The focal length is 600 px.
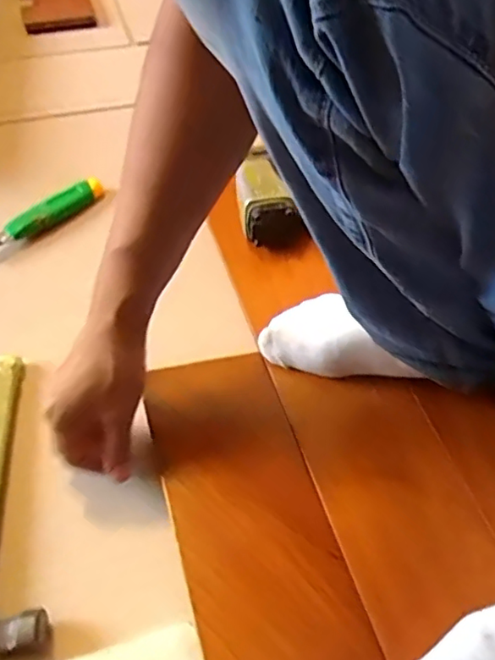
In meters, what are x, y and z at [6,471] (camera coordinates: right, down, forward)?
(-0.203, 0.121, 0.516)

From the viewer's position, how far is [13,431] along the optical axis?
0.540m

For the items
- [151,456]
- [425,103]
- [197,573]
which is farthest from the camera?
[151,456]

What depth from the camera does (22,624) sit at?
1.376ft

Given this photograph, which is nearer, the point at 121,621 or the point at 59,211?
the point at 121,621

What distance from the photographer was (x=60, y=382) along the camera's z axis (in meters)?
0.467

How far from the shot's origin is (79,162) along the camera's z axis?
1045 millimetres

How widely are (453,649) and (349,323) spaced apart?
28.2 centimetres

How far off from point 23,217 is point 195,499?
425 millimetres

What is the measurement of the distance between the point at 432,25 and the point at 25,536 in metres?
0.448

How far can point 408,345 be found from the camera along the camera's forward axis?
0.465 metres

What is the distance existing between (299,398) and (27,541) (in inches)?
10.27

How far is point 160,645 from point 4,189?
71.3 cm

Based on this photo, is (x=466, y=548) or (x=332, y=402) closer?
(x=466, y=548)

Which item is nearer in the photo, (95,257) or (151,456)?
(151,456)

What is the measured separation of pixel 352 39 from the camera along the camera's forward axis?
219mm

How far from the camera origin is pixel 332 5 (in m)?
0.212

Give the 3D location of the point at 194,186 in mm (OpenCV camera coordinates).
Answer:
(-38, -103, 454)

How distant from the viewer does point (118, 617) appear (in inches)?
17.81

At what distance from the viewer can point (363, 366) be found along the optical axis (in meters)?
0.560

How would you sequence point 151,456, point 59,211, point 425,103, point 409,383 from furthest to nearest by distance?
1. point 59,211
2. point 409,383
3. point 151,456
4. point 425,103

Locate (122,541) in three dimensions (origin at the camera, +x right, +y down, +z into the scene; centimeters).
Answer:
(-10.4, 17.6, 49.1)
